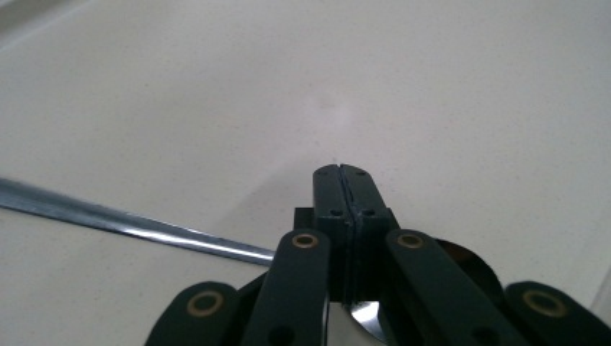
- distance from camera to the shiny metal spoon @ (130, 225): 11.3 centimeters.
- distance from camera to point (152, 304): 10.4 centimeters.
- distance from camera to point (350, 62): 14.8 centimeters.
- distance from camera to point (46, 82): 13.4 centimeters.
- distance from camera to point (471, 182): 12.9 centimeters.
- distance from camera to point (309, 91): 14.1 centimeters.
